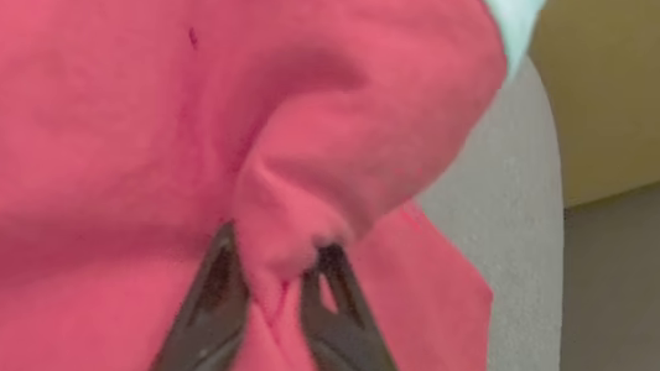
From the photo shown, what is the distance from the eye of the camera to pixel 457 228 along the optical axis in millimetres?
295

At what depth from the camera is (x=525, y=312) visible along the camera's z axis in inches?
12.80

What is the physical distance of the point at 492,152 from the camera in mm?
349

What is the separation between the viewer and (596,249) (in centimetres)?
62.0

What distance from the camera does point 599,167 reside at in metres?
0.57

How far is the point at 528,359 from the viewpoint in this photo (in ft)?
1.03
